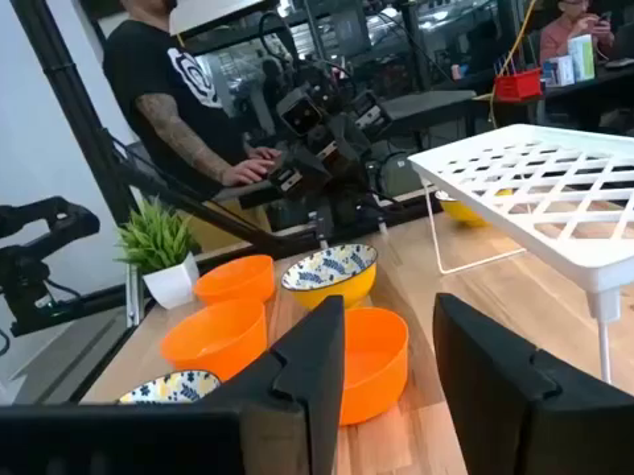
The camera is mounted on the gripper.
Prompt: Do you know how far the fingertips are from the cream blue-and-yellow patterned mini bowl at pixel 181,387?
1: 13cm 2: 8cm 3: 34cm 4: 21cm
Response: 3

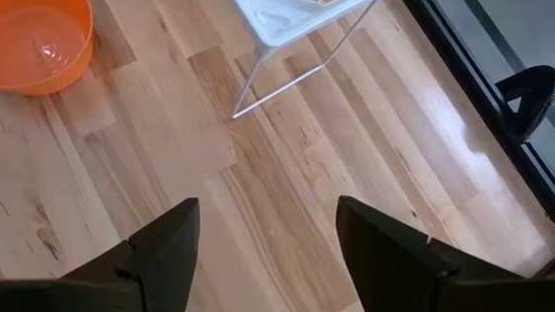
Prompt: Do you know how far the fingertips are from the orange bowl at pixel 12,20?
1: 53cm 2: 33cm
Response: 2

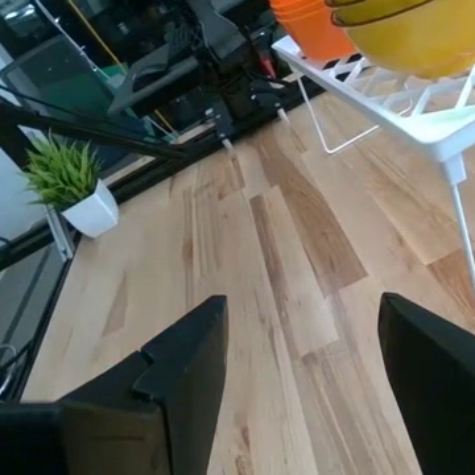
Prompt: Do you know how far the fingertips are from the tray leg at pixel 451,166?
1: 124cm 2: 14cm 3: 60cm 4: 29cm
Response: 2

